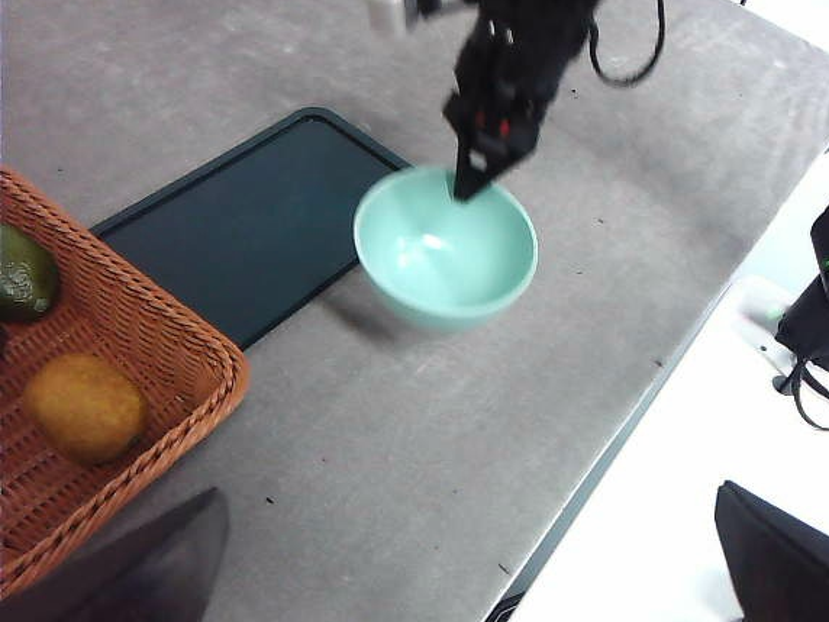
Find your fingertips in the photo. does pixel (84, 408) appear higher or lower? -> higher
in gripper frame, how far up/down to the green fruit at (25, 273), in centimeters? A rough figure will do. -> 4 cm down
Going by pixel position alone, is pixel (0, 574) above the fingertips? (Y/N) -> N
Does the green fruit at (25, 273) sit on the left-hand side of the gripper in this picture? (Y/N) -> Y
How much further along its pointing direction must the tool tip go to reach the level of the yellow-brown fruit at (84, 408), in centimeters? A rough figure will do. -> 24 cm
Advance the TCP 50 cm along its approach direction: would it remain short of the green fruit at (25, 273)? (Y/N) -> N
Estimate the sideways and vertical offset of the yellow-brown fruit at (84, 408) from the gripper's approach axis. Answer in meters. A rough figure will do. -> 0.23 m to the left, 0.10 m down
